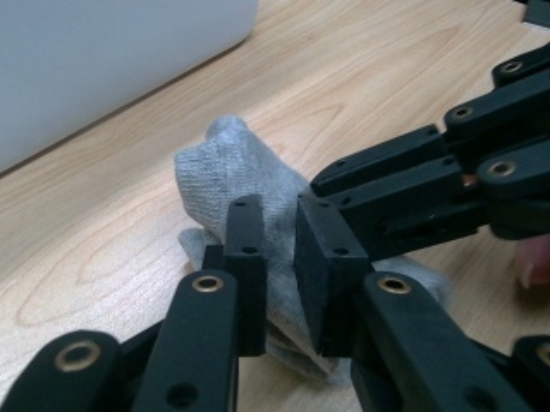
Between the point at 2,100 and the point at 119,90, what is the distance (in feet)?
0.168

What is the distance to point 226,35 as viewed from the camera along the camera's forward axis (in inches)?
8.12

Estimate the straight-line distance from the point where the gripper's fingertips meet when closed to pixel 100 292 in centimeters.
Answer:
6.3

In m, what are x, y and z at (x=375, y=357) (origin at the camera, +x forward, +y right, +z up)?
(0.068, 0.018, -0.027)

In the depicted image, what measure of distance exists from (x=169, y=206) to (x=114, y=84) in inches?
2.57

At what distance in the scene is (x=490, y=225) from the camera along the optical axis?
96 mm

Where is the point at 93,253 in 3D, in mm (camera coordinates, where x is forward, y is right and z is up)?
(130, -66, -17)

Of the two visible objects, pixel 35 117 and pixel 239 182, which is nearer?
pixel 239 182

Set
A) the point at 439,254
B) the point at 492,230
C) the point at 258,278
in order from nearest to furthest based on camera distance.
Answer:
the point at 258,278, the point at 492,230, the point at 439,254

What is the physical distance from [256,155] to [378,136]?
0.106 m

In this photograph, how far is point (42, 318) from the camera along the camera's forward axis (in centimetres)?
11.3

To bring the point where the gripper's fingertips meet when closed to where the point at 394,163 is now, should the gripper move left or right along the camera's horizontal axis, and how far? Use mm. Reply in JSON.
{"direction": "right", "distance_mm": 35}

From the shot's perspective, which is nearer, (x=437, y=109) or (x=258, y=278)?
(x=258, y=278)

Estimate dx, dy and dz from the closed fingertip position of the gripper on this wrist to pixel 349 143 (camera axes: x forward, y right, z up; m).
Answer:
(0.070, 0.036, 0.038)

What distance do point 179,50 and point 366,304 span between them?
0.164m

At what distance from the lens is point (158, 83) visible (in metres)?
0.185

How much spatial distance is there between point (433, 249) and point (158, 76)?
0.488 ft

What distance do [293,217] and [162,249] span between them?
57mm

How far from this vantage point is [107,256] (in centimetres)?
12.9

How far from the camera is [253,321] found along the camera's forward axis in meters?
0.076

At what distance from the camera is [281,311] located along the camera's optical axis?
0.090m

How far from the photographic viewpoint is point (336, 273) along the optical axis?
7.2 cm

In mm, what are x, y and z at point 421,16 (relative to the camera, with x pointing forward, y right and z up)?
(282, 107, 139)

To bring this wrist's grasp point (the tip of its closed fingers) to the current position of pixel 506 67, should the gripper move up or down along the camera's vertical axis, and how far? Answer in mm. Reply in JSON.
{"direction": "up", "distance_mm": 48}

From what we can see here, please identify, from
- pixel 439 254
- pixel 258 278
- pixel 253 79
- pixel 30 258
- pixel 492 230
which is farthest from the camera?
pixel 253 79

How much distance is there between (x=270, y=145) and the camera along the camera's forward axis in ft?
0.579

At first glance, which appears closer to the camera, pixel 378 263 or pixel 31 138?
pixel 378 263
